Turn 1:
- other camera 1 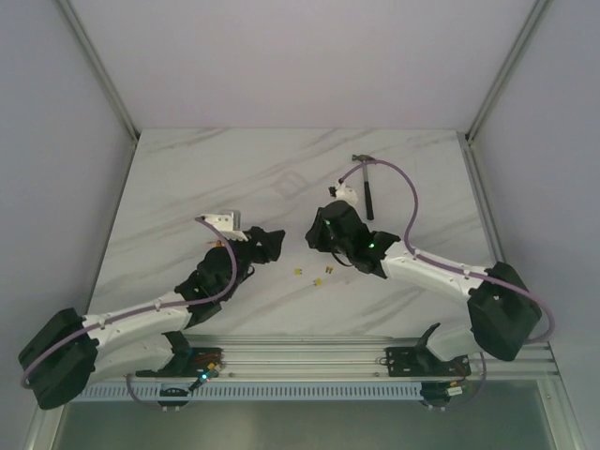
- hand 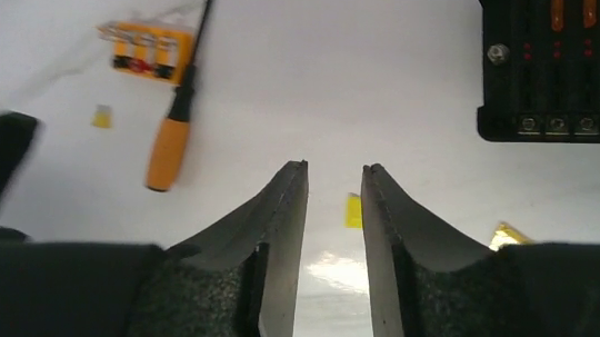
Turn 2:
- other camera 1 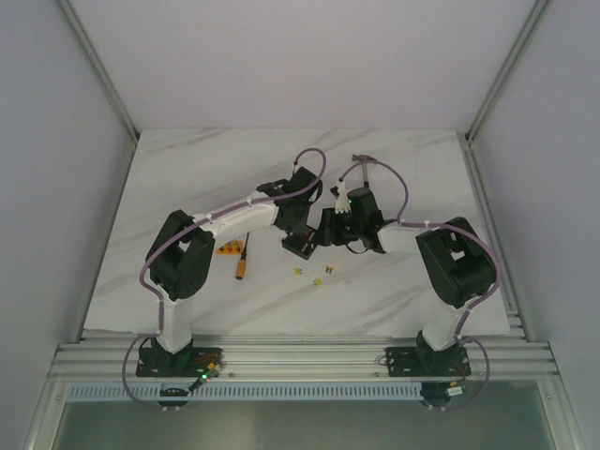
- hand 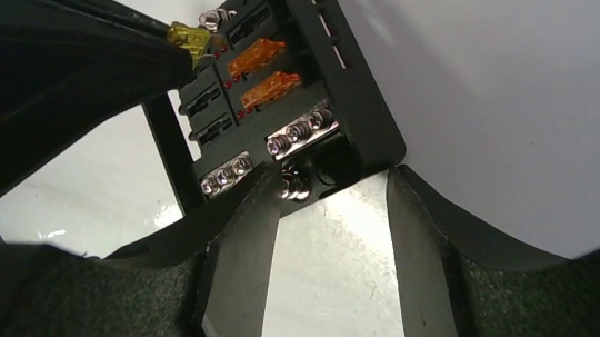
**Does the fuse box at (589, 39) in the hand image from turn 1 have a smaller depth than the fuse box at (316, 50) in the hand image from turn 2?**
no

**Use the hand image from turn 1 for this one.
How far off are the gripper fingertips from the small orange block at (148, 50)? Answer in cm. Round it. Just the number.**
25

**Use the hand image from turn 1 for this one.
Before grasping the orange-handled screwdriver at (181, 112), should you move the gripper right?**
no

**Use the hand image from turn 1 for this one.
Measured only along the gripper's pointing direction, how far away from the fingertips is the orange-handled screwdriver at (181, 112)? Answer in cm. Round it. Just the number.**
13

